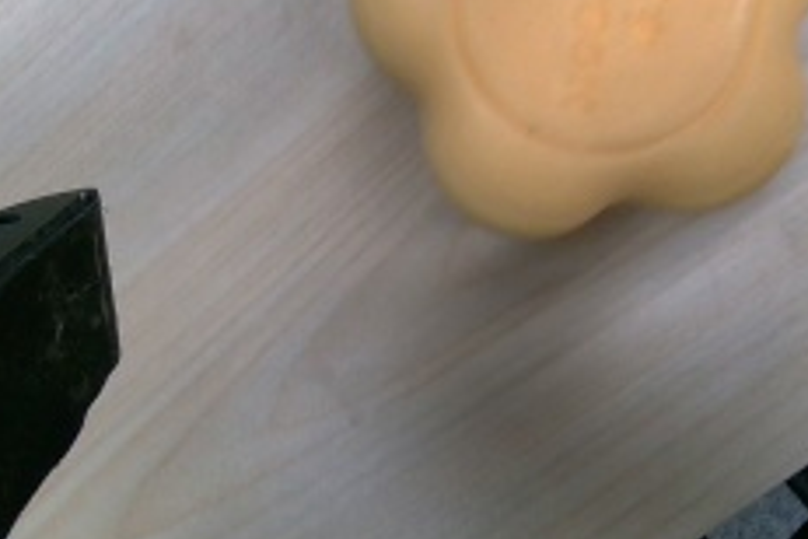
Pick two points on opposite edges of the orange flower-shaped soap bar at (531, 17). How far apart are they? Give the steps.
Real size ≈ 5.6 cm
Endpoints: (358, 17), (802, 17)
Apparent size = 802 − 358 = 444 px
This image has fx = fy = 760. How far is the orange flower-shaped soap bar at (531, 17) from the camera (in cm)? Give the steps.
Distance from the camera = focal length × real size ÷ apparent size = 760 × 5.6 ÷ 444 = 9.6 cm
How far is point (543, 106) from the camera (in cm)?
9.5
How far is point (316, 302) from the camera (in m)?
0.14
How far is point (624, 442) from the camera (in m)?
0.14
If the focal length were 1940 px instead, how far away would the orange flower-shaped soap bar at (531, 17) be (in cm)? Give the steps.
Distance from the camera = focal length × real size ÷ apparent size = 1940 × 5.6 ÷ 444 = 24.5 cm
